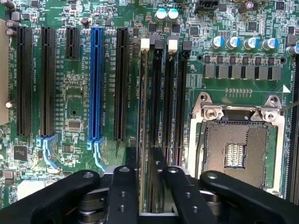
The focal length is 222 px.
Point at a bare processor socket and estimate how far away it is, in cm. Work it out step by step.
Location: (235, 151)
Edges: (189, 137), (282, 144)
Size in the image = √((282 − 189)² + (144 − 137)²) = 93 px
Real size ≈ 7.7 cm
Distance = focal length × real size / size in the image = 222 × 7.7 / 93 = 18.4 cm
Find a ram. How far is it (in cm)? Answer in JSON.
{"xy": [143, 100], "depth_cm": 18.3}
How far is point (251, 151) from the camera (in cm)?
18.1
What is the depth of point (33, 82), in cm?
18.8
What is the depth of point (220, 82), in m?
0.181
